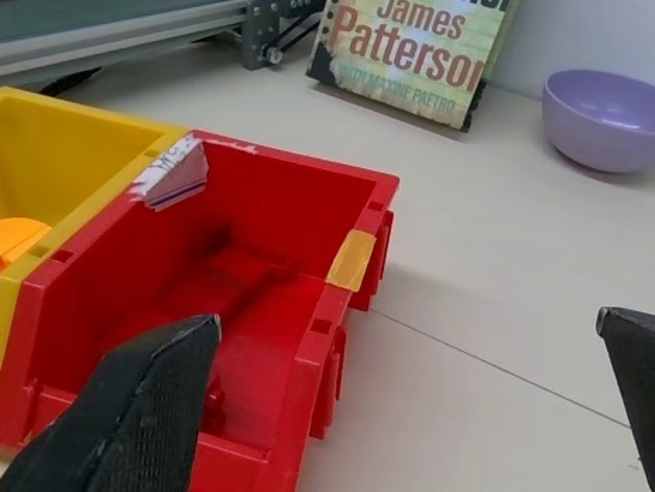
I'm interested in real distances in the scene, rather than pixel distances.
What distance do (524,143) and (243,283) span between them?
336mm

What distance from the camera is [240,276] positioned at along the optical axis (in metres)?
0.315

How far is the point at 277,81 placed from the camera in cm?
57.5

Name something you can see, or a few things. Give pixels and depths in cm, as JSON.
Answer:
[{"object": "red bin", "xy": [256, 379], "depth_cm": 27.3}]

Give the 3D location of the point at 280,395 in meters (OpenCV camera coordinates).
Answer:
(-0.023, 0.073, 0.268)

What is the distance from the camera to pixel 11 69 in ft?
1.374

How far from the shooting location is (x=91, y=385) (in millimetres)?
73

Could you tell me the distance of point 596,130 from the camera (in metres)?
0.452

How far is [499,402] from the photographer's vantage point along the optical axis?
0.282 meters

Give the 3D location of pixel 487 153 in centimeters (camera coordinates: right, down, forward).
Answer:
(14.5, -8.3, 50.0)

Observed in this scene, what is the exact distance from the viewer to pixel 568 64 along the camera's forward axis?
58.6cm

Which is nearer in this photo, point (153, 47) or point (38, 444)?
point (38, 444)

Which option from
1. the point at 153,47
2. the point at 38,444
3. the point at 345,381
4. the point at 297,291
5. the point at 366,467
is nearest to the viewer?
the point at 38,444

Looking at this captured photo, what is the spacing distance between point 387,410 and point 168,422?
0.209 m

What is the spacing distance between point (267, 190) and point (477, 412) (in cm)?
16.3

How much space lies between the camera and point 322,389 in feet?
0.702

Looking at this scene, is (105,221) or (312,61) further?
(312,61)

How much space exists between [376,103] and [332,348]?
0.387 m
